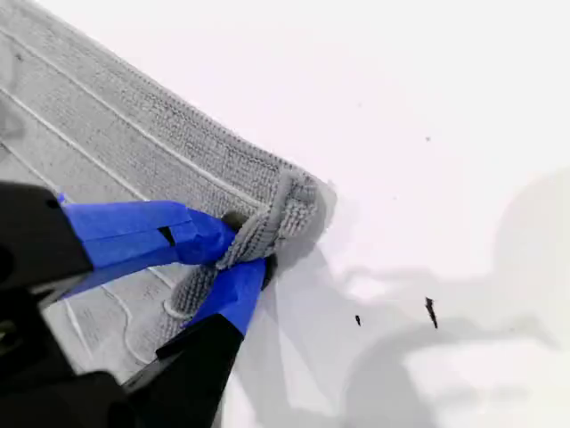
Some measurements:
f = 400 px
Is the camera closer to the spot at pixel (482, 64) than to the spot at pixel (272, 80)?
yep

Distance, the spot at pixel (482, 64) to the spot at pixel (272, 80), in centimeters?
8 cm

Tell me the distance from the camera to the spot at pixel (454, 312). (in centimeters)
14 cm

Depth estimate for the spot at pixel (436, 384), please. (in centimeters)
14 cm

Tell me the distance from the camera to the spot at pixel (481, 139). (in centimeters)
14 cm

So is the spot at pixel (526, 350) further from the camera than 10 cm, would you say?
yep

